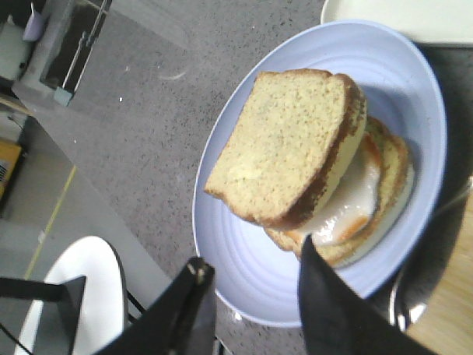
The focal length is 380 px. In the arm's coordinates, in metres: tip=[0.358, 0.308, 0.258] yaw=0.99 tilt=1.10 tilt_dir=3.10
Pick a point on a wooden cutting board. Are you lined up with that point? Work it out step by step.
Wooden cutting board: at (457, 327)
Spot straight below the gripper: (436, 325)
Gap right in the picture ≈ 0.008 m
Gap up in the picture ≈ -0.002 m
Picture right, in the arm's axes = (cos(yaw), sin(yaw)) = (cos(0.99), sin(0.99)) = (0.549, 0.836)
Picture up, in the arm's axes = (-sin(yaw), cos(yaw)) = (-0.836, 0.549)
Move = gap right × picture right + gap up × picture up = 0.008 × (0.549, 0.836) + (-0.002) × (-0.836, 0.549) = (0.006, 0.006) m
Target = tip + move = (0.358, 0.308) + (0.006, 0.006) = (0.364, 0.314) m
Distance to move = √(0.006² + 0.006²) = 0.008 m
Lined up (within 0.02 m)? 0.008 < 0.02, so yes
